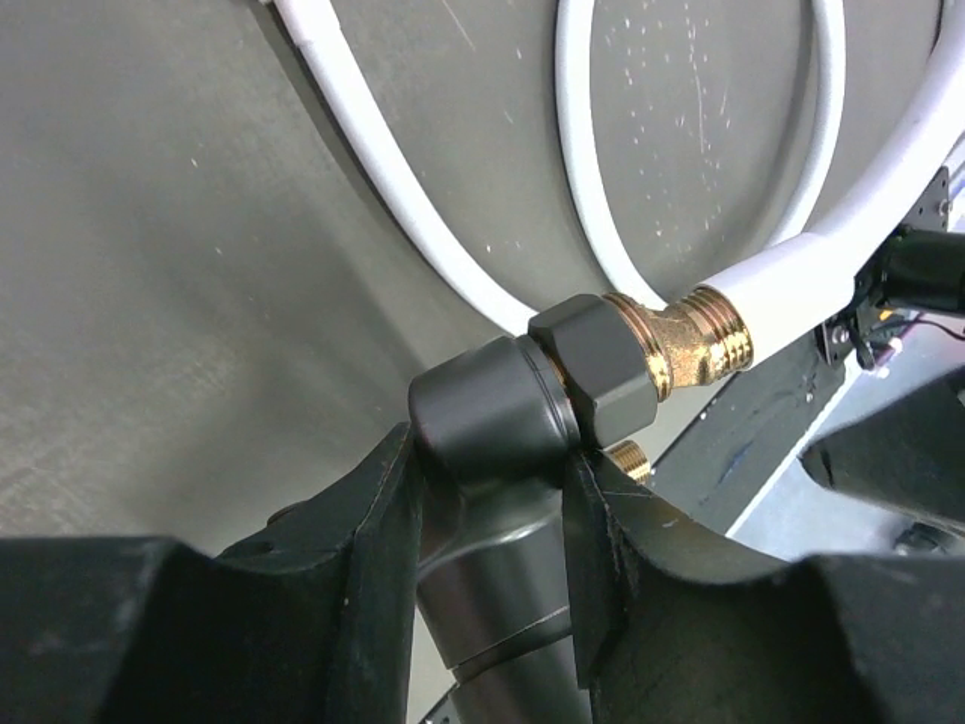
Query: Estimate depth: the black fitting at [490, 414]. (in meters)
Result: 0.112
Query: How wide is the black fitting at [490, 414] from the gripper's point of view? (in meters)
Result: 0.030
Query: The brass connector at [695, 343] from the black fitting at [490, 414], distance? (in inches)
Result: 1.8
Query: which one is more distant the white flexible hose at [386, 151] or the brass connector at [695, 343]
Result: white flexible hose
